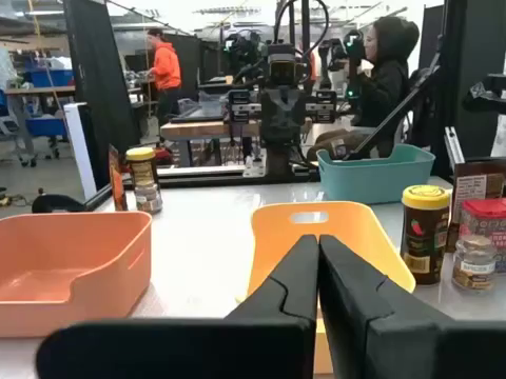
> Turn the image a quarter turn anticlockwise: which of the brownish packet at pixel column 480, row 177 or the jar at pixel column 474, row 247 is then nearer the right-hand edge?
the jar
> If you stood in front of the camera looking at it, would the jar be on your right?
no
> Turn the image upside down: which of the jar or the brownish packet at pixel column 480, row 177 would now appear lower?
the brownish packet
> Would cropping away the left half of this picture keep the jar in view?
yes
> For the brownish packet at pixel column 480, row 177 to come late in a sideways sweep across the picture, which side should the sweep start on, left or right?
left
